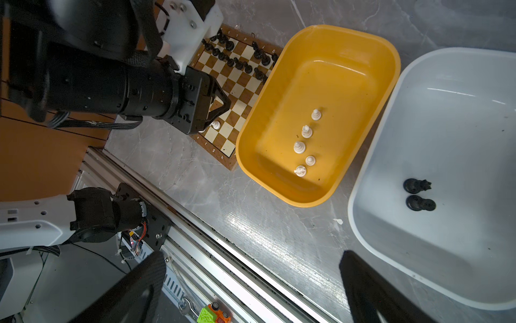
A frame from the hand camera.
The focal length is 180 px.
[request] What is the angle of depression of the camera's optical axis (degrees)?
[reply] 68°
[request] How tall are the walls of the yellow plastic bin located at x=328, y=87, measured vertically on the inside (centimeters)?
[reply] 6.2 cm
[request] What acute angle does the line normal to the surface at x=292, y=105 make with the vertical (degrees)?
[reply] 1°
